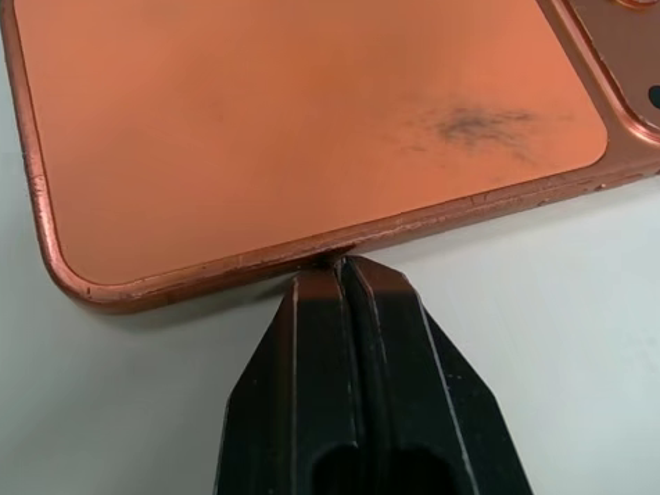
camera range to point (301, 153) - 0.099 m
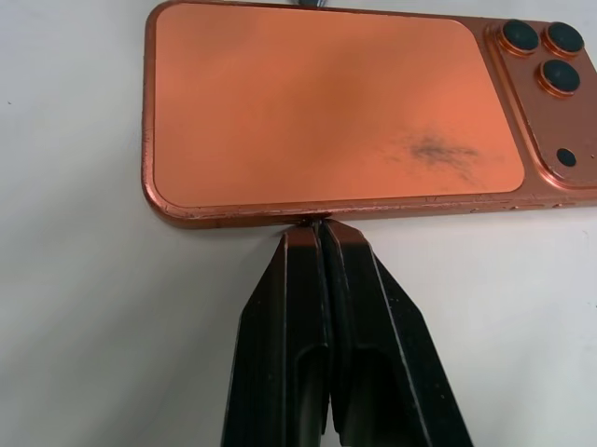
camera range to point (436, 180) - 0.101 m
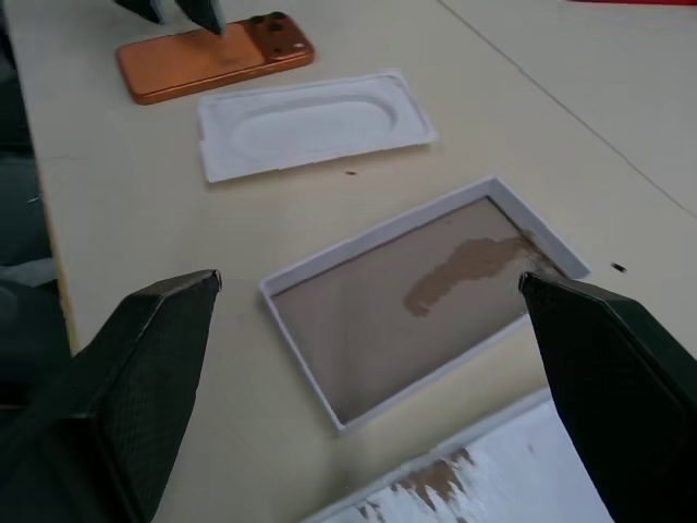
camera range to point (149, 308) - 0.068 m
